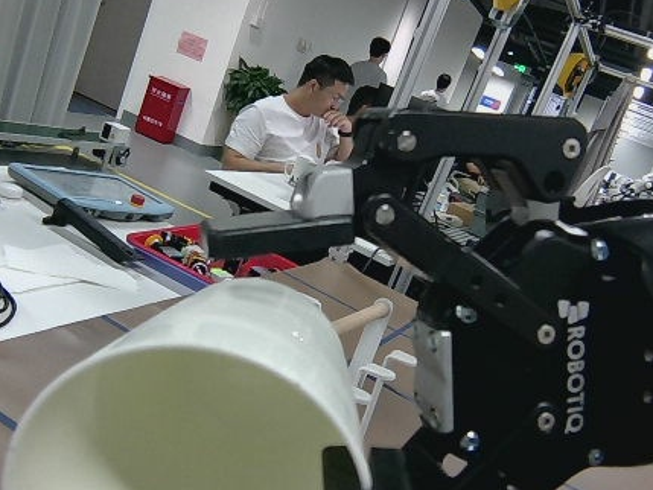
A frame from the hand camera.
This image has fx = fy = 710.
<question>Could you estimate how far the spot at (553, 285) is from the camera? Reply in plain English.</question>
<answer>It's about 20.1 cm away.</answer>
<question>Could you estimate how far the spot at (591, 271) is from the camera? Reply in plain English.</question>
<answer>It's about 20.3 cm away.</answer>
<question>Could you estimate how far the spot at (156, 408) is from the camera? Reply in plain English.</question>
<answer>It's about 20.2 cm away.</answer>
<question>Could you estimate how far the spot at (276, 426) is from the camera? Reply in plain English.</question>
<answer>It's about 20.7 cm away.</answer>
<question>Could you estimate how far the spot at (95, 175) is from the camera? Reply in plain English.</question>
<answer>It's about 157.6 cm away.</answer>
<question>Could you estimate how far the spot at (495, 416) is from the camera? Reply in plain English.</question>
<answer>It's about 20.1 cm away.</answer>
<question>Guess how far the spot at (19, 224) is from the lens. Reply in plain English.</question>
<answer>122.2 cm from the camera.</answer>
